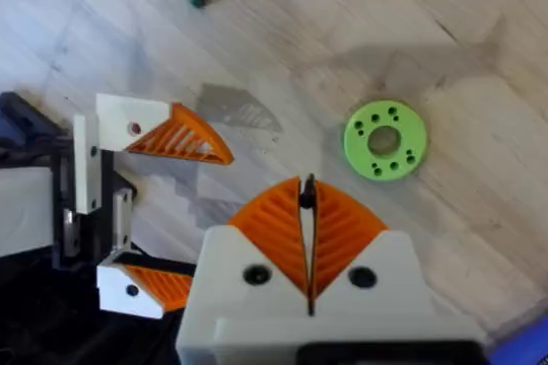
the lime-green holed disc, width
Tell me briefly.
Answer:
0.088 metres, roughly.
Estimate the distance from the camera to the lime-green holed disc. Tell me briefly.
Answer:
It's roughly 0.418 metres from the lens.
